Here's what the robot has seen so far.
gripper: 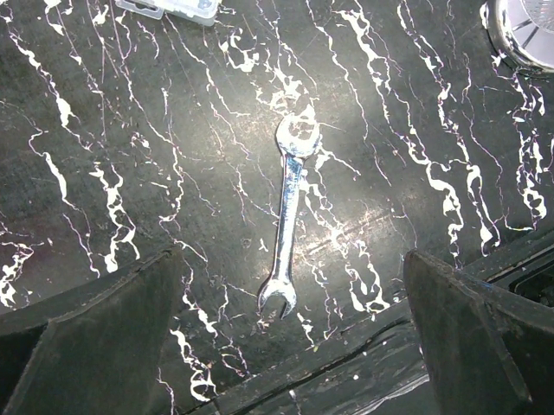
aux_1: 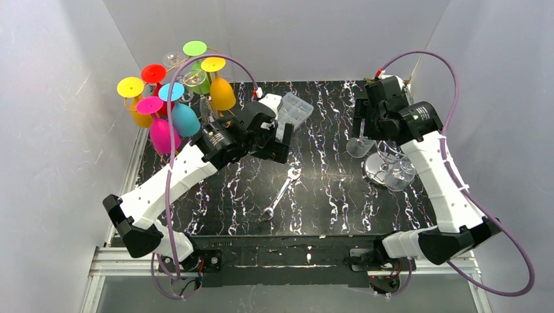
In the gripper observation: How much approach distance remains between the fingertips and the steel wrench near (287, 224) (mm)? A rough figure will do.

170 mm.

